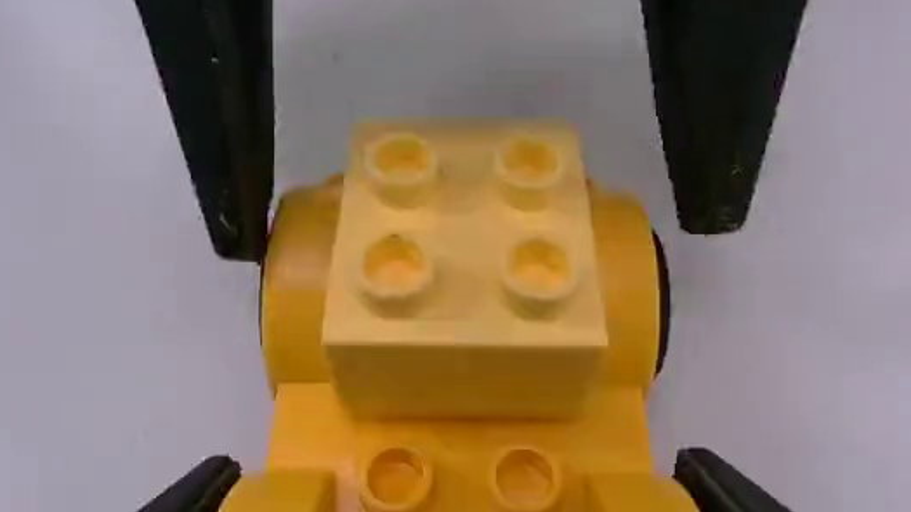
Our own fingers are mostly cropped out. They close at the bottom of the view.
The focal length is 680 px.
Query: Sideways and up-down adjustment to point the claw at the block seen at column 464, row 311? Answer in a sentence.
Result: The lateral and vertical move bringing the gripper in line with the block seen at column 464, row 311 is 0.0cm right and 3.0cm up.
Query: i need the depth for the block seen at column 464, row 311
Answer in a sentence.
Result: From where the picture was taken, the block seen at column 464, row 311 is about 8.0cm away.
